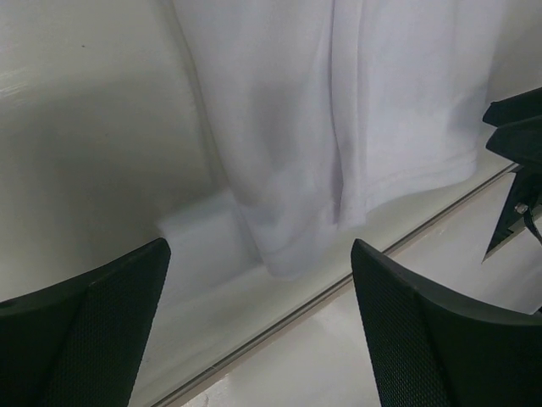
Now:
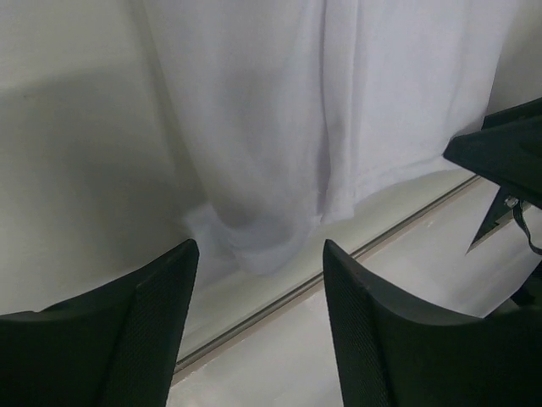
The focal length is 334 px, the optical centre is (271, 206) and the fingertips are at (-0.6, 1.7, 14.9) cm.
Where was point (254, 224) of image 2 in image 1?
[278, 230]
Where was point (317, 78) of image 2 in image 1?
[327, 100]
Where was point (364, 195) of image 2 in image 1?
[375, 204]
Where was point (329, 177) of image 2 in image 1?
[343, 188]
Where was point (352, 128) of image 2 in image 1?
[360, 143]
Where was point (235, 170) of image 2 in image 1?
[262, 179]
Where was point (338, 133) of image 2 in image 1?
[348, 149]
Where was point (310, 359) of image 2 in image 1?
[326, 372]
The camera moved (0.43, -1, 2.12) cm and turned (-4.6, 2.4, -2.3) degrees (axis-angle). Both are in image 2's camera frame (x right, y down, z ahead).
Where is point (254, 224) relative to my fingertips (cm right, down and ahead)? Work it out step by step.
Match in image 1: (278, 230)
Lens distortion: small
Without the rotation = (278, 230) rotated by (4.6, -2.4, 2.3) degrees = (264, 203)
Parallax in y = 203 - 224 = -21 px
Pixels from centre = 203 - 206 = -3 px
Depth = (focal length · move down - pixels from centre · move ahead) / parallax = (334 · (-1) - (-3) · 2.12) / (-21) = (-334 - (-6.36)) / (-21) = -327.64 / (-21) = 15.6 cm
Right of the camera = (x - centre x) · depth / focal length = (254 - 271) · 15.6 / 334 = -0.8 cm
Down from the camera = (y - centre y) · depth / focal length = (224 - 206) · 15.6 / 334 = 0.8 cm
From the fingertips = (right, down, depth) - fingertips = (-0.8, 0.8, 15.6) - (-0.6, 1.7, 14.9) = (-0.2, -0.9, 0.7) cm
Would the fingertips close on that exact spot? maybe
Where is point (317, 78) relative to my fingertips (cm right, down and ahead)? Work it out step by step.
Match in image 1: (327, 100)
Lens distortion: small
Without the rotation = (327, 100) rotated by (4.6, -2.4, 2.3) degrees = (319, 73)
Parallax in y = 73 - 78 = -5 px, too small to triangulate
Estimated depth ≈ 13.1 cm
Right of the camera = (x - centre x) · depth / focal length = (317 - 271) · 13.1 / 334 = 1.8 cm
Down from the camera = (y - centre y) · depth / focal length = (78 - 206) · 13.1 / 334 = -5.0 cm
From the fingertips = (right, down, depth) - fingertips = (1.8, -5.0, 13.1) - (-0.6, 1.7, 14.9) = (2.4, -6.7, -1.8) cm
Would the fingertips close on that exact spot? no
